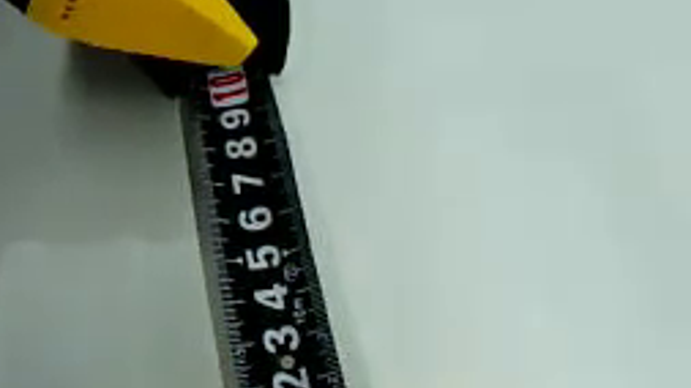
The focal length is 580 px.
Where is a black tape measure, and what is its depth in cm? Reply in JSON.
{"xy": [279, 348], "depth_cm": 11.5}
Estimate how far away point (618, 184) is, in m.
0.152
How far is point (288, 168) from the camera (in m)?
0.135
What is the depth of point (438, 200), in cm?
15.2
